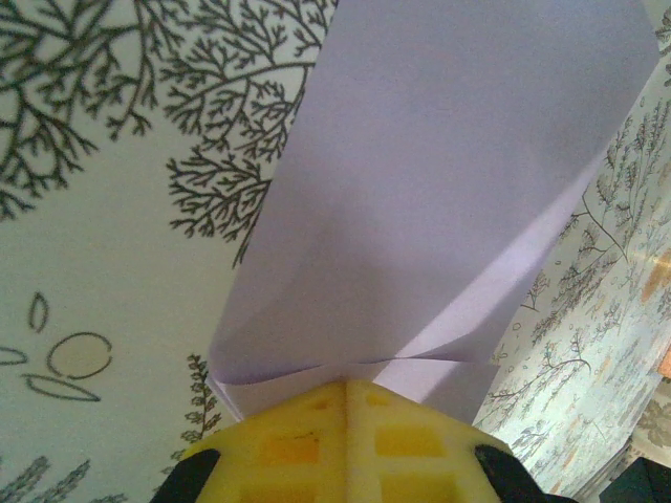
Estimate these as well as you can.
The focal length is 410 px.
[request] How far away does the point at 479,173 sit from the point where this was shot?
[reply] Looks like 93 mm.
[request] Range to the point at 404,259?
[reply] Around 88 mm.
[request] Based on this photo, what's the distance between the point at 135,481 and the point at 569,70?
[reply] Roughly 128 mm.
